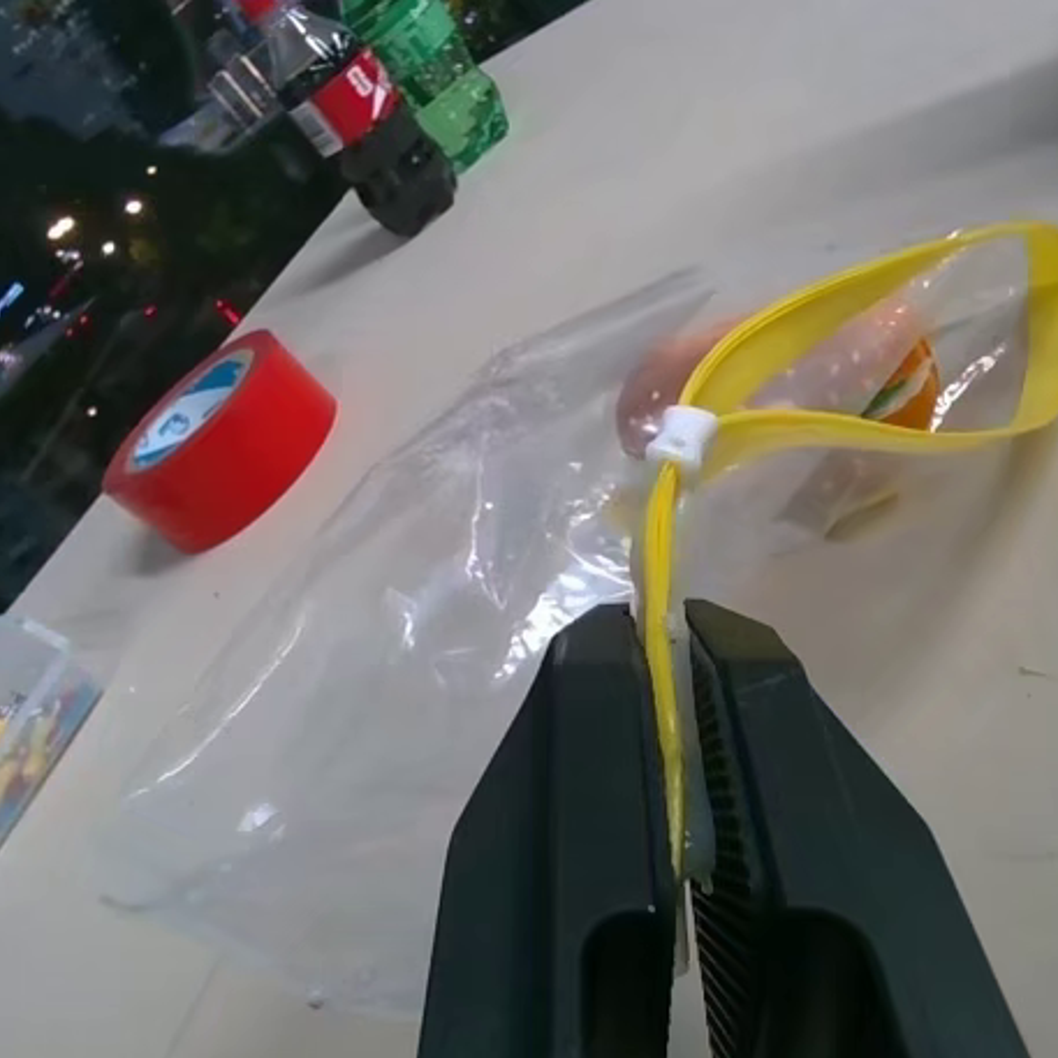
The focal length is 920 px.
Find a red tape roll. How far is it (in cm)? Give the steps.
Position in the image: (244, 424)
Opposite edges: (148, 521), (302, 367)
Size in pixels = sqrt((302 - 148)^2 + (521 - 367)^2) = 218 px
Real size: about 9.8 cm
Distance from the camera = focal length * real size / size in pixels = 920 * 9.8 / 218 = 41.4 cm
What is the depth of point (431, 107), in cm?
55.3
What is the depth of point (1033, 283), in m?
0.20
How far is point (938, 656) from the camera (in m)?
0.16
